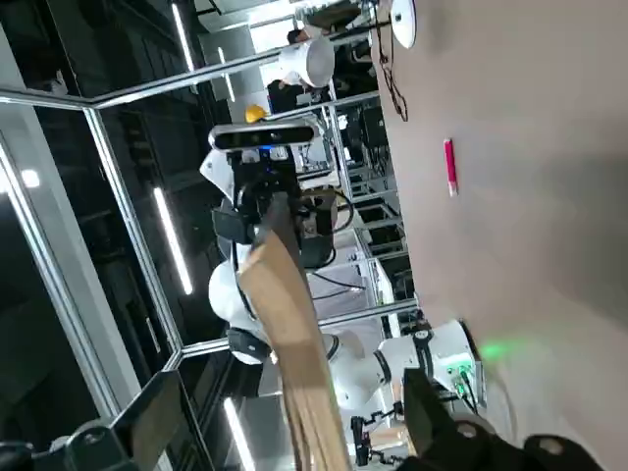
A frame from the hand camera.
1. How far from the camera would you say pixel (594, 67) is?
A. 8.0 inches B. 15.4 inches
B.
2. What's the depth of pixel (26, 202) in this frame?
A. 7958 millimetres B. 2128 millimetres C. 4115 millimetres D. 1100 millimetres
D.
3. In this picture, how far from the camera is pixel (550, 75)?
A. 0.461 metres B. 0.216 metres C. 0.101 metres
A.
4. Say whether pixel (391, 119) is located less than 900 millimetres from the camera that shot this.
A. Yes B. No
B.
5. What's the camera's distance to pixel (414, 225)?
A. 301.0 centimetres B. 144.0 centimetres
B.
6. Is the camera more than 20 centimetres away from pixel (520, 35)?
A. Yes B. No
A.
